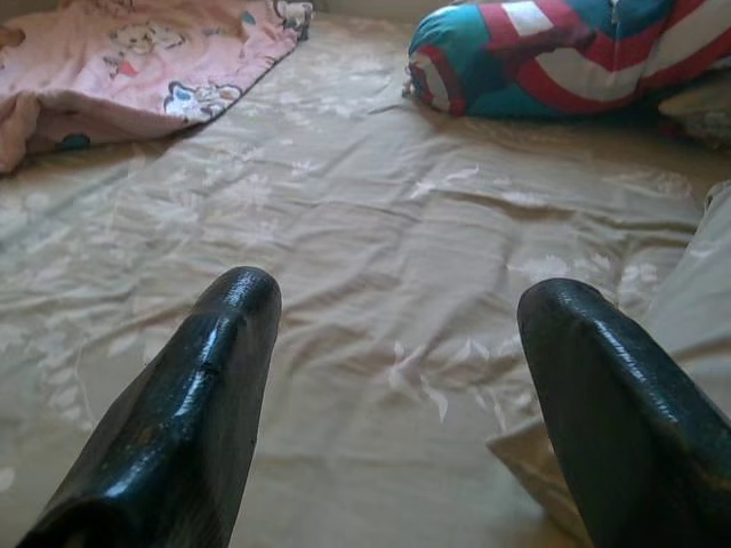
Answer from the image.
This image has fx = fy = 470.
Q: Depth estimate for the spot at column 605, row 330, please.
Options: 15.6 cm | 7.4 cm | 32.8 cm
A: 7.4 cm
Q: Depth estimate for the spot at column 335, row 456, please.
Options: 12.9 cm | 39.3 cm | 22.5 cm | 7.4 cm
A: 39.3 cm
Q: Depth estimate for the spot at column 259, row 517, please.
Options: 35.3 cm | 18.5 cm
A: 35.3 cm
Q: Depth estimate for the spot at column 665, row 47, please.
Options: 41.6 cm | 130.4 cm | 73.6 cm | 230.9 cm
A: 73.6 cm
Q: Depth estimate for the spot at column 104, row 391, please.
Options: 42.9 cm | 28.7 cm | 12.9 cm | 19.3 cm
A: 42.9 cm
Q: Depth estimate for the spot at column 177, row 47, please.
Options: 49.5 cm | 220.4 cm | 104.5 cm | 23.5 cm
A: 104.5 cm
